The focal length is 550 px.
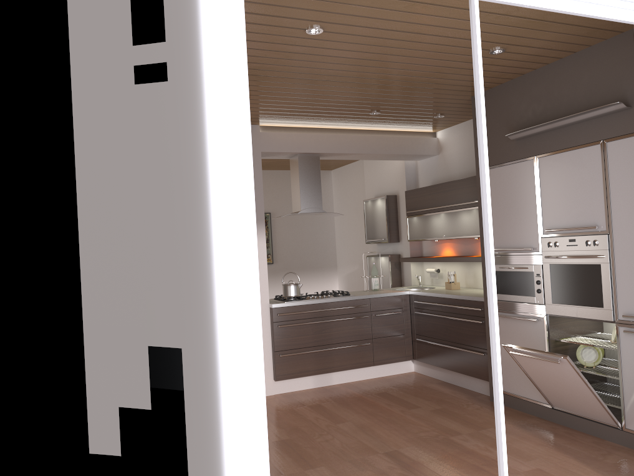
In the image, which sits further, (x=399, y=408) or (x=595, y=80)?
(x=399, y=408)

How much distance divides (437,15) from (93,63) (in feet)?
6.83

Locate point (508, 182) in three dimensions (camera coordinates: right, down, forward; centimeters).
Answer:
(158, -46, 456)

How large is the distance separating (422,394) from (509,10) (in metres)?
3.46

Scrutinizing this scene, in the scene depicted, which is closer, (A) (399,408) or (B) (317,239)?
(A) (399,408)

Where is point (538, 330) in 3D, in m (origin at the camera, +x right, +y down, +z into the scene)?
(1.74, 0.73, 4.33)

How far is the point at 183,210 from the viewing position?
5.96 feet

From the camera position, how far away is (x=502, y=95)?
457cm

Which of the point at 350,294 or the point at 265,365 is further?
the point at 350,294

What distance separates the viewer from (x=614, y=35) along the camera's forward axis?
11.8 ft

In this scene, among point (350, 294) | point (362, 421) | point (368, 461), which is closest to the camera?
point (368, 461)

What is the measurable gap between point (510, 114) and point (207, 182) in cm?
338

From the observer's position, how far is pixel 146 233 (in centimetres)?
177

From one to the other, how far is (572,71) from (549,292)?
5.31 ft

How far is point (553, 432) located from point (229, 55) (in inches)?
140

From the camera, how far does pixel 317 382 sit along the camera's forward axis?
5.69 m

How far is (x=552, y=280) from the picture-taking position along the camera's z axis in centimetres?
417

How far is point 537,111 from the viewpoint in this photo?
4.24m

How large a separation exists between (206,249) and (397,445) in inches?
107

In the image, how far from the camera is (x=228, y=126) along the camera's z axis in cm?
189

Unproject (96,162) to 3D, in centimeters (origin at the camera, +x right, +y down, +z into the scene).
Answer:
(-68, -23, 172)

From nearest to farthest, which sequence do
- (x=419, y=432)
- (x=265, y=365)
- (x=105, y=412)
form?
1. (x=105, y=412)
2. (x=419, y=432)
3. (x=265, y=365)

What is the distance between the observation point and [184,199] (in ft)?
5.97
